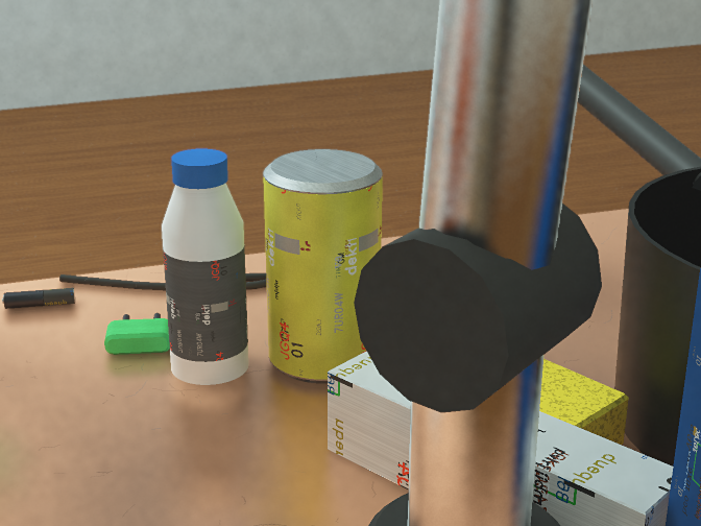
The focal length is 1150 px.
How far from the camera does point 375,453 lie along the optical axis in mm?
574

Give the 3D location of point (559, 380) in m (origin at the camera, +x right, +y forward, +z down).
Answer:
(0.108, 0.592, 0.061)

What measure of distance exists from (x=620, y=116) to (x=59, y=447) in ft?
1.285

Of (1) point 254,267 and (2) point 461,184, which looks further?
(1) point 254,267

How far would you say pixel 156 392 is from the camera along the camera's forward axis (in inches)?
25.72

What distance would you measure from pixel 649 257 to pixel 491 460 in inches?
6.97

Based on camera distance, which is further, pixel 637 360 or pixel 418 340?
pixel 637 360

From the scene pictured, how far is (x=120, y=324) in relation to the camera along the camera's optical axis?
702 millimetres

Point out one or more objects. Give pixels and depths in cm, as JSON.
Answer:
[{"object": "bottle", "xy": [204, 271], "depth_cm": 63.3}, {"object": "charger", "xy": [137, 335], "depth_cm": 69.0}, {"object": "can", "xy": [318, 256], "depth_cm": 62.7}, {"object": "battery", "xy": [39, 297], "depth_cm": 75.0}]

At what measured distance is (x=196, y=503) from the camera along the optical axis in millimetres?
556

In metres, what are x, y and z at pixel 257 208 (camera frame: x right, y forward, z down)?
(-0.240, 2.978, -0.141)

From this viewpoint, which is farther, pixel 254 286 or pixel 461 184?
pixel 254 286

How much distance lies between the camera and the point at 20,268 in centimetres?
262.2

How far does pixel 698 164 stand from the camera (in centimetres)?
66.7

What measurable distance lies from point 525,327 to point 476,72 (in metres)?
0.089

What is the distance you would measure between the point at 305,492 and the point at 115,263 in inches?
84.68

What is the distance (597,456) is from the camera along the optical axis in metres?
0.508

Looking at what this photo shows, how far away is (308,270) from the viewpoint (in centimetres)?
63.1
